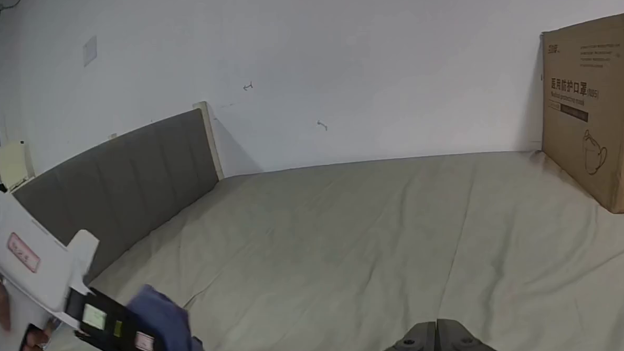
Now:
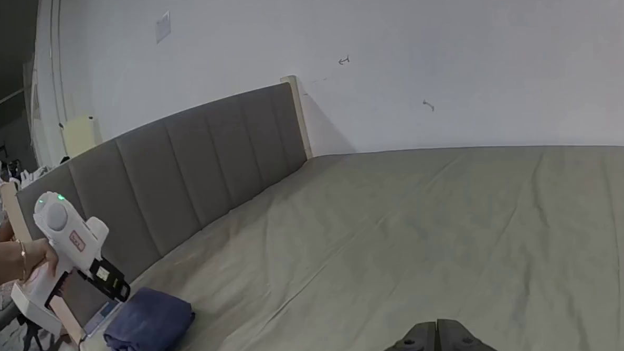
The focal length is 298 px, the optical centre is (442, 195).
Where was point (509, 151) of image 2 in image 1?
[393, 163]
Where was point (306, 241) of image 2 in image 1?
[211, 251]
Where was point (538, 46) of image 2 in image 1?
[418, 67]
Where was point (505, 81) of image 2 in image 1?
[389, 100]
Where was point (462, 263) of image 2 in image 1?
[325, 260]
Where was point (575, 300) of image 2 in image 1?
[408, 284]
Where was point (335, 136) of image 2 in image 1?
[243, 158]
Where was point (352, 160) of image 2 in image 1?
[257, 179]
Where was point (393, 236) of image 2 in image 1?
[278, 243]
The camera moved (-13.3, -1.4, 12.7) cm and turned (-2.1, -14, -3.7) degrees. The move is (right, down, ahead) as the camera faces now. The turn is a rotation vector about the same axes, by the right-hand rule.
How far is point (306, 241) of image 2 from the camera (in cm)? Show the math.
Same point in image 1: (211, 251)
Lens distortion: too large to triangulate
Depth ≈ 59.8 cm
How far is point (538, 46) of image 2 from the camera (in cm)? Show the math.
Same point in image 1: (418, 67)
Lens distortion: too large to triangulate
Depth ≈ 93.3 cm
